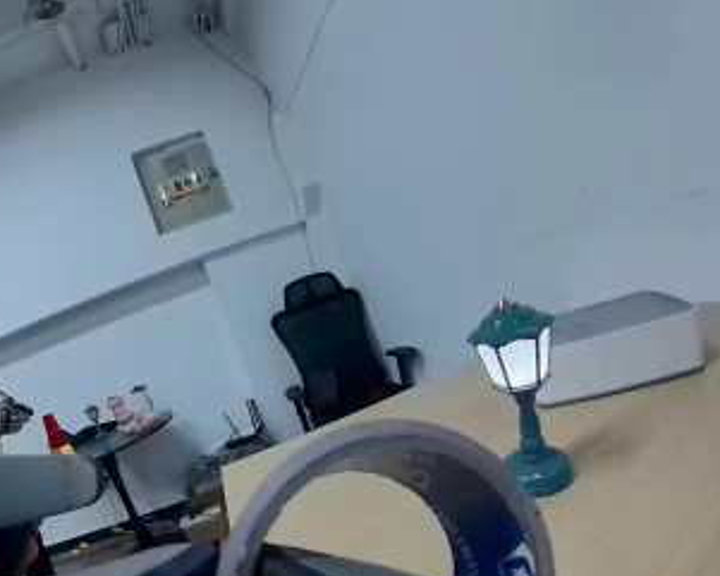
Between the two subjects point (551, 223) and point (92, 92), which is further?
point (92, 92)

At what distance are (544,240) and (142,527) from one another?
2.056m

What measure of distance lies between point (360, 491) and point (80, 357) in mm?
2014

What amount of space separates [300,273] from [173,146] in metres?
1.108

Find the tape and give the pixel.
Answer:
(498, 536)

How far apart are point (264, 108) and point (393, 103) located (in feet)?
4.016

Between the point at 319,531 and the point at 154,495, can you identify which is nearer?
the point at 319,531

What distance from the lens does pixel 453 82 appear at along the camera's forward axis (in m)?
1.098

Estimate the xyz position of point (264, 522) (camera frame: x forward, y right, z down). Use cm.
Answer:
(8.1, -2.2, 6.3)

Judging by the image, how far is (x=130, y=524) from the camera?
1.554 m

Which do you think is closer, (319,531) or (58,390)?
(319,531)

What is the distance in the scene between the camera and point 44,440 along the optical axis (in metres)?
1.419

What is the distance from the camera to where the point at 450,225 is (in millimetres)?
1340

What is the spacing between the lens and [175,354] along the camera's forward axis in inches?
73.52

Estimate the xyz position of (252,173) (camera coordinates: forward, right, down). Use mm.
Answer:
(2137, -617, -719)

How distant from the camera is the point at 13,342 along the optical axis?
4.755 ft

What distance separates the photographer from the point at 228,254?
2041mm

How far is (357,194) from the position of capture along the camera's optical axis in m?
1.791
